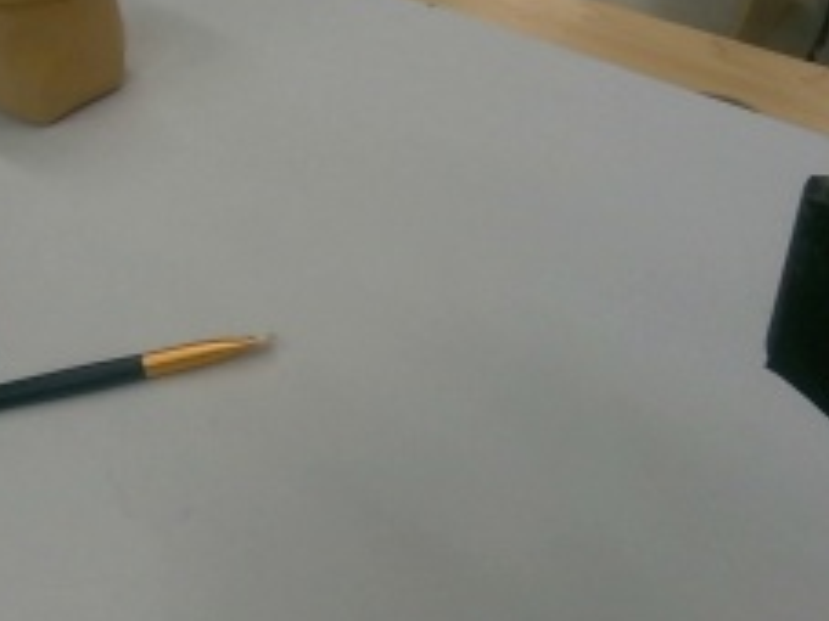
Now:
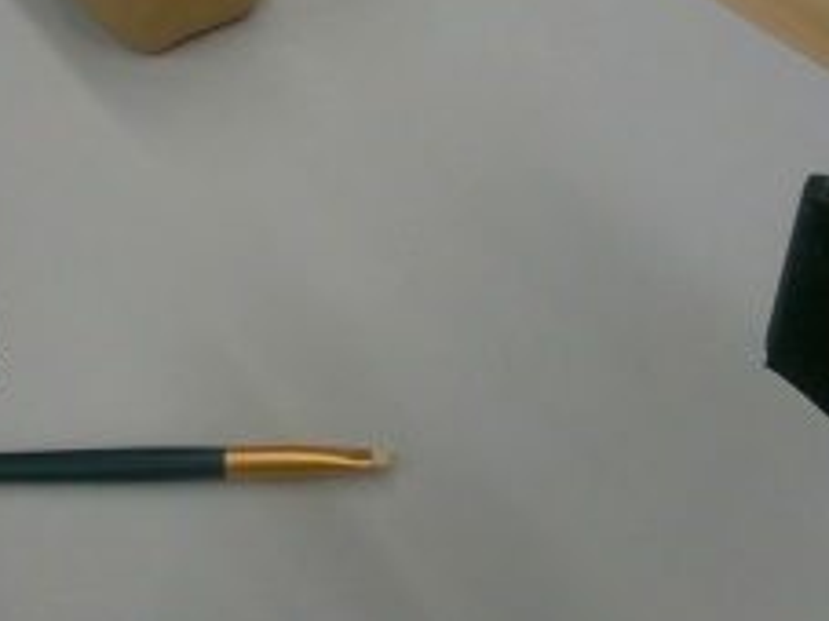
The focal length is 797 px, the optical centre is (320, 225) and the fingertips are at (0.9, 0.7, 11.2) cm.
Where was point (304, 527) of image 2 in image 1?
[215, 402]
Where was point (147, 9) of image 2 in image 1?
[37, 86]
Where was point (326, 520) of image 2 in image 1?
[231, 394]
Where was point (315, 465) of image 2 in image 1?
[213, 353]
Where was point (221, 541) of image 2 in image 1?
[149, 419]
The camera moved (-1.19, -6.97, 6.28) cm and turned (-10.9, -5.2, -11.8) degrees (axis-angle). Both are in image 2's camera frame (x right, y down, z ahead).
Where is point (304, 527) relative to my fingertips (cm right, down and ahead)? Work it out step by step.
Match in image 1: (215, 402)
Lens distortion: small
Corrected for the turn = (215, 402) rotated by (10.9, 5.2, 11.8) degrees = (272, 231)
Shift in y = 231 - 527 = -296 px
Pixels from centre = 231 - 225 = 6 px
Depth = (focal length · move down - pixels from centre · move ahead) / shift = (797 · (-6.97) - 6 · 6.28) / (-296) = (-5555.09 - 37.68) / (-296) = -5592.77 / (-296) = 18.9 cm
Right of the camera = (x - centre x) · depth / focal length = (304 - 320) · 18.9 / 797 = -0.4 cm
Down from the camera = (y - centre y) · depth / focal length = (527 - 225) · 18.9 / 797 = 7.2 cm
Offset = (right, down, depth) - fingertips = (-0.4, 7.2, 18.9) - (0.9, 0.7, 11.2) = (-1.3, 6.5, 7.7) cm
Between the fingers? no
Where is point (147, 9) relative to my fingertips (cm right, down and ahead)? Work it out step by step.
Match in image 1: (37, 86)
Lens distortion: small
Corrected for the turn = (37, 86) rotated by (10.9, 5.2, 11.8) degrees = (153, -121)
Shift in y = -121 - 9 = -130 px
Pixels from centre = -121 - 225 = -346 px
Depth = (focal length · move down - pixels from centre · move ahead) / shift = (797 · (-6.97) - (-346) · 6.28) / (-130) = (-5555.09 - (-2172.88)) / (-130) = -3382.21 / (-130) = 26.0 cm
Right of the camera = (x - centre x) · depth / focal length = (147 - 320) · 26.0 / 797 = -5.6 cm
Down from the camera = (y - centre y) · depth / focal length = (9 - 225) · 26.0 / 797 = -7.0 cm
Offset = (right, down, depth) - fingertips = (-5.6, -7.0, 26.0) - (0.9, 0.7, 11.2) = (-6.5, -7.7, 14.8) cm
Between the fingers? no
